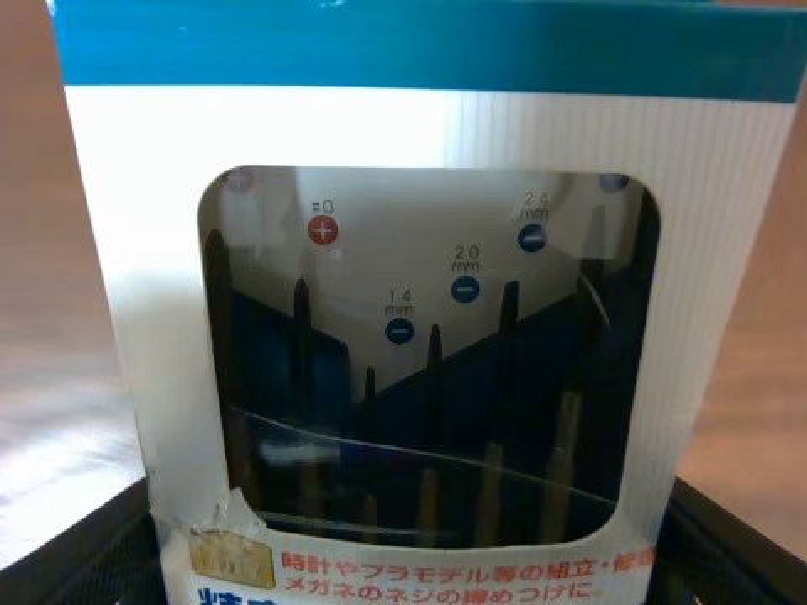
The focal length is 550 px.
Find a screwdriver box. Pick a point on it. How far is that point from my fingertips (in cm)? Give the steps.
Where the fingertips would meet: at (397, 500), depth: about 9.5 cm
Screwdriver box: at (436, 125), depth: about 5.7 cm
Ahead = object depth - fingertip depth = 5.7 - 9.5 = -3.8 cm
Right of the fingertips: about 0.4 cm
Down from the fingertips: about -5.3 cm
Total distance = sqrt(ahead^2 + right^2 + down^2) = sqrt((-3.8)^2 + 0.4^2 + (-5.3)^2) = 6.5 cm
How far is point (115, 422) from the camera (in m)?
0.205
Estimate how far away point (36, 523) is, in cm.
20.6
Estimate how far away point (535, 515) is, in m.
0.076
